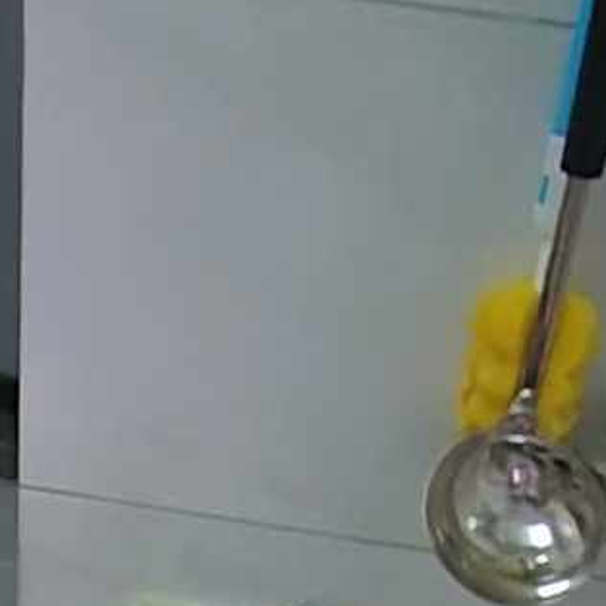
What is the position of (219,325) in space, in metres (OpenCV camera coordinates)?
(-0.068, 0.018, 0.959)

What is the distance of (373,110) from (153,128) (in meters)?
0.133

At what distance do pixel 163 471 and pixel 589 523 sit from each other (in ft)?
1.848

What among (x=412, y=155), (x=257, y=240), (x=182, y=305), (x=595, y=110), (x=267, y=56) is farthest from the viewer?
(x=182, y=305)

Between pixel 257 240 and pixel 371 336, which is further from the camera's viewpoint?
pixel 371 336

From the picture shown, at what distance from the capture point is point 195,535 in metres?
0.716

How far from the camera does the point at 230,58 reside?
0.638 metres

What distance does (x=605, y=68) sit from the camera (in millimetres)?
501

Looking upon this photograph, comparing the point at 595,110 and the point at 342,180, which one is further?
the point at 342,180

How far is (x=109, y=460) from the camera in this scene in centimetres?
106.3

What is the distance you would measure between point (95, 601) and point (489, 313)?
338mm

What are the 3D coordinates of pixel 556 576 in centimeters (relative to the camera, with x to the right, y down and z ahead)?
(11.9, 12.8, 56.1)

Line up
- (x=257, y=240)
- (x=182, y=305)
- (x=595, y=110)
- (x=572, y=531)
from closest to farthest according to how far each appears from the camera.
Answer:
(x=595, y=110) < (x=572, y=531) < (x=257, y=240) < (x=182, y=305)

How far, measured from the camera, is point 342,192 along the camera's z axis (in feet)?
2.642

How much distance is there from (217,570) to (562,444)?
253 mm

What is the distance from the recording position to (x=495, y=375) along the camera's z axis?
564 millimetres

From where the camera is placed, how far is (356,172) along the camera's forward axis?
781 mm

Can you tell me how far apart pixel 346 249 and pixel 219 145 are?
0.544 ft

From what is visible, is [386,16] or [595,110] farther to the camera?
[386,16]

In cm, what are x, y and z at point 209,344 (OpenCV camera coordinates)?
(-7.7, 3.4, 97.3)

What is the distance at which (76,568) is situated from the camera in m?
0.723

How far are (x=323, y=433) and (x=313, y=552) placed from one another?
320mm

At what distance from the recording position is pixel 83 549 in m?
0.715
